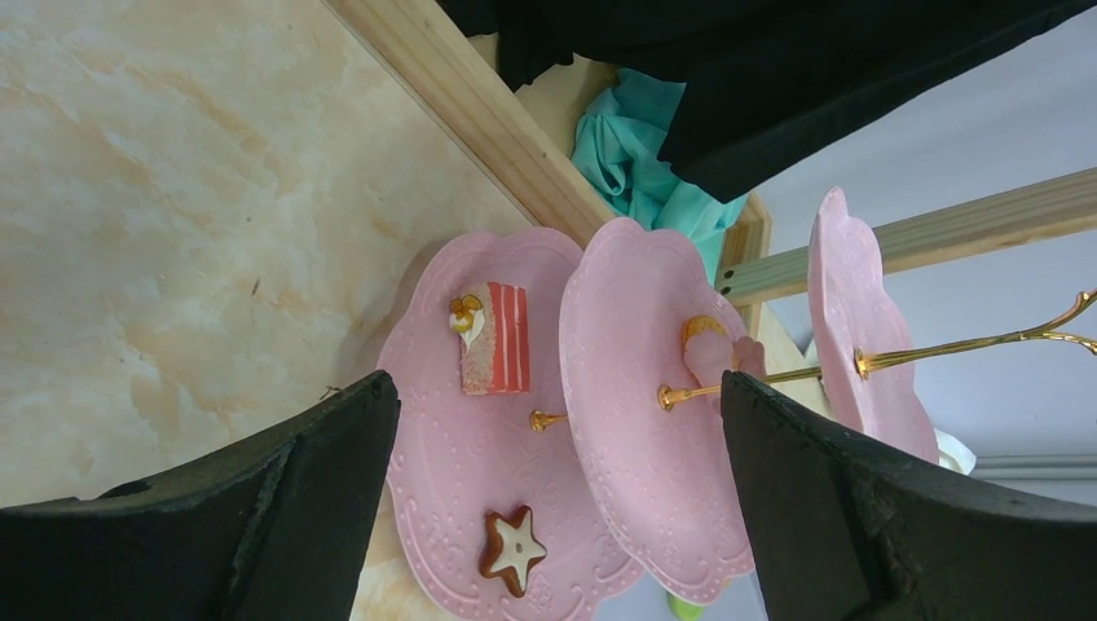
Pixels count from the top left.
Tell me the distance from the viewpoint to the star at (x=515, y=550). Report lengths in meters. 0.323
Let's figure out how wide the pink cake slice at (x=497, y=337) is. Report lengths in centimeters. 4.0
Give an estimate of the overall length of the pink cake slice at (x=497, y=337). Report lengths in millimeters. 65
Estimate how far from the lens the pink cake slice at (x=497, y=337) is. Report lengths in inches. 12.8
